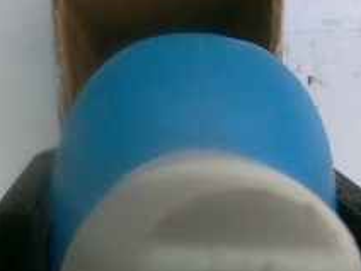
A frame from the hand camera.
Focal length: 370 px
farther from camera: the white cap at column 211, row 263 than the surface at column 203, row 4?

no

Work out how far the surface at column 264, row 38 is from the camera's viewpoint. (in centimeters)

17.6 cm

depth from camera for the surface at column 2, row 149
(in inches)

13.2 in

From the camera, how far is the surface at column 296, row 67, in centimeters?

33.8 cm

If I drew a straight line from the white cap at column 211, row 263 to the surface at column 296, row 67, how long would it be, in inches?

12.2 in

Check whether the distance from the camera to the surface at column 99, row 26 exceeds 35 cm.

no

